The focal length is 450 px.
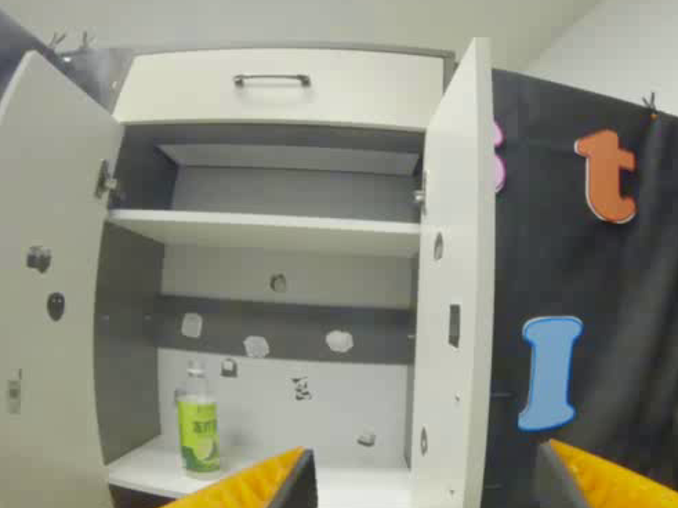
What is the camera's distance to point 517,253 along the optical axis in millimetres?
954

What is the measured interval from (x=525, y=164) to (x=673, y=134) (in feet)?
1.88

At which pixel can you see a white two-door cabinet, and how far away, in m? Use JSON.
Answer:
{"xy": [281, 314], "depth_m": 0.840}

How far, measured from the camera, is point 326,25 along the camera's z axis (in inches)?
94.28

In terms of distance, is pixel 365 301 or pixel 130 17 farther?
pixel 130 17

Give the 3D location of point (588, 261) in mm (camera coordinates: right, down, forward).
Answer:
(608, 18, 957)

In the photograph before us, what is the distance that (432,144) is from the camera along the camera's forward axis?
0.55 meters

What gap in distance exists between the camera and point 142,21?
224.6 centimetres

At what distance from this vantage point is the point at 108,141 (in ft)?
1.89

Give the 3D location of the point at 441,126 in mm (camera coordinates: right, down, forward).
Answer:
(121, -180, 513)

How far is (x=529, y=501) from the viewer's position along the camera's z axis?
2.936 ft

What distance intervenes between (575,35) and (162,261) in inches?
97.43

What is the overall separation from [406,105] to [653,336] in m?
0.91

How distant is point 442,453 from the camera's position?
0.37m

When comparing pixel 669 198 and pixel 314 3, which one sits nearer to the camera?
pixel 669 198

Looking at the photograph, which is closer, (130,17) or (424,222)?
(424,222)

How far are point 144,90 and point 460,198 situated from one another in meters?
0.55

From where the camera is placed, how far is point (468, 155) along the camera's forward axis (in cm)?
36.6

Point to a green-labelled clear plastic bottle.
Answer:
(199, 432)
